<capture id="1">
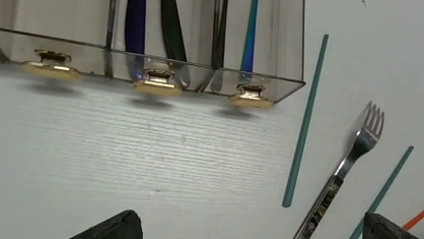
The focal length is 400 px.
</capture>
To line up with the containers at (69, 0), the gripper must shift left.
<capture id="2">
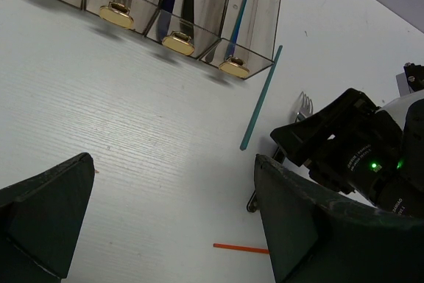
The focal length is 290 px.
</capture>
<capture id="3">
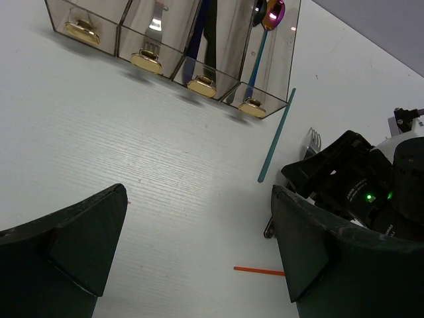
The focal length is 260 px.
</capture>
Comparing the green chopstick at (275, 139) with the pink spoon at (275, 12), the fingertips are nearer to the green chopstick.
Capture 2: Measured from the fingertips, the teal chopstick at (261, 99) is 307 mm away.
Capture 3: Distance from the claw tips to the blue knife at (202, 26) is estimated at 344 mm.
